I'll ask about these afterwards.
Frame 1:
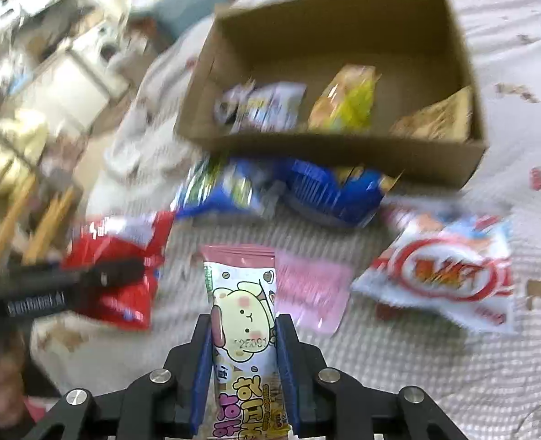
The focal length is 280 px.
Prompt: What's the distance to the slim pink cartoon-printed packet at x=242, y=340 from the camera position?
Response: Approx. 10.2 cm.

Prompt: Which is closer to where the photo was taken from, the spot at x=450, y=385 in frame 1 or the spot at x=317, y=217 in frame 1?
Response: The spot at x=450, y=385 in frame 1.

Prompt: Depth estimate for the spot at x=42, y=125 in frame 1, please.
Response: Approx. 155.4 cm.

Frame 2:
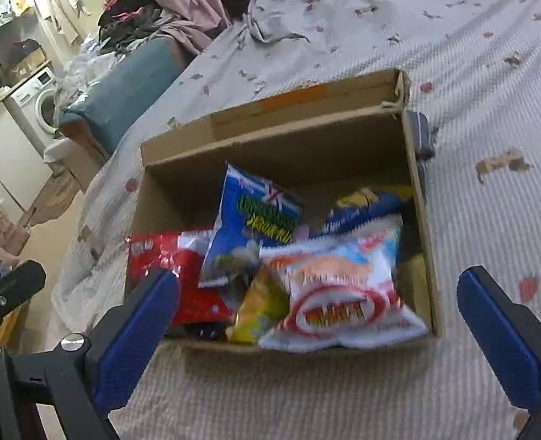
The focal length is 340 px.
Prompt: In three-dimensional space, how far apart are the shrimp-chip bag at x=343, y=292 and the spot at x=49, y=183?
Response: Approx. 293.4 cm.

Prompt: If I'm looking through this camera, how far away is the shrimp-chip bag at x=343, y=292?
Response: Approx. 20.8 cm.

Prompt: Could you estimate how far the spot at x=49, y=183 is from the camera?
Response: Approx. 241.4 cm.

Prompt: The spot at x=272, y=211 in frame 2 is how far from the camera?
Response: Approx. 33.0 cm.

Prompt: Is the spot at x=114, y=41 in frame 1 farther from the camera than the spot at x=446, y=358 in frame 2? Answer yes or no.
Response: Yes.

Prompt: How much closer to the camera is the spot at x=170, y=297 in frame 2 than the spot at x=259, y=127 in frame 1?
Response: 17.1 cm.

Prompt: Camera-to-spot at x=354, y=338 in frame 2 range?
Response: Approx. 21.2 cm.

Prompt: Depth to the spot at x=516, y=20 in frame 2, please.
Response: Approx. 47.5 cm.

